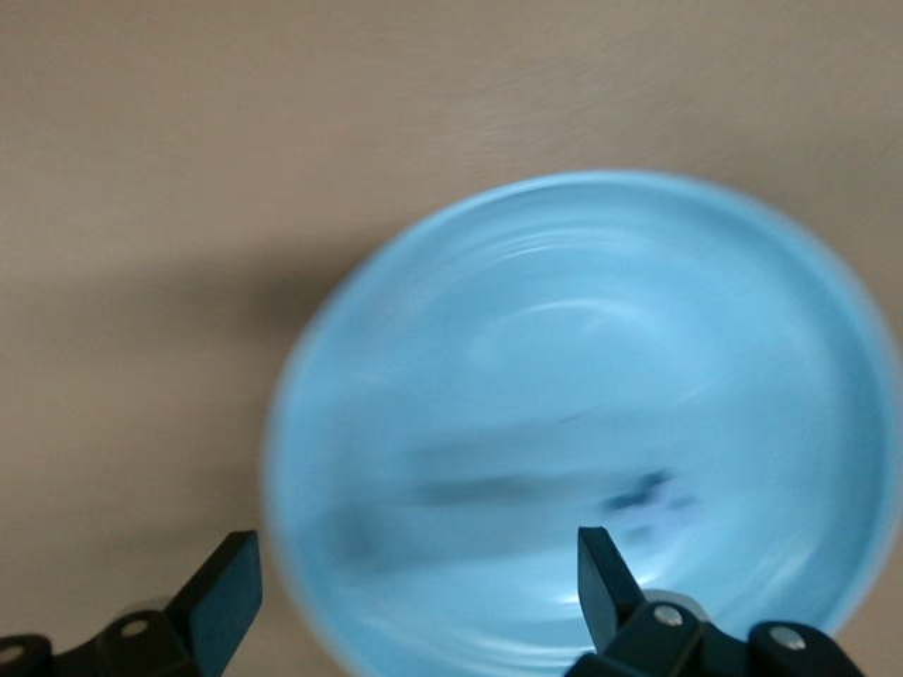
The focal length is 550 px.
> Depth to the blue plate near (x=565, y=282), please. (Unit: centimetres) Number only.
17.6
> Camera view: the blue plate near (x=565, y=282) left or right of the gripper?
right
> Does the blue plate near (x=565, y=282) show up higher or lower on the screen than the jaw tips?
higher
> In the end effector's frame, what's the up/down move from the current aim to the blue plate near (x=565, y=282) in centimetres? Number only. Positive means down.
-7.6
